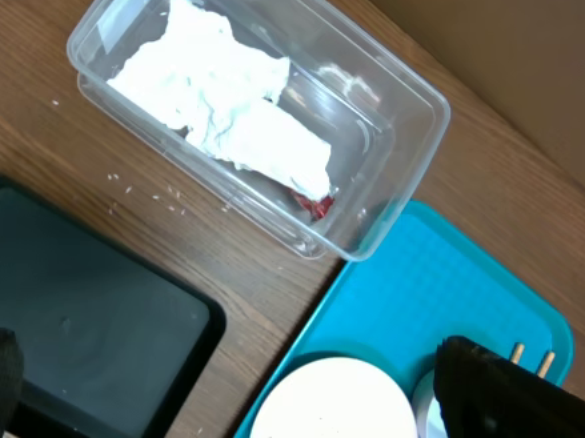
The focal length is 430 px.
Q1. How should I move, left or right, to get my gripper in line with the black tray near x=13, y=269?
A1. Left.

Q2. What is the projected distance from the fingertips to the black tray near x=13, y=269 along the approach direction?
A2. Roughly 27.2 centimeters.

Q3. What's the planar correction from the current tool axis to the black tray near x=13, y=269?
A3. Left 21.0 centimeters / down 17.1 centimeters.

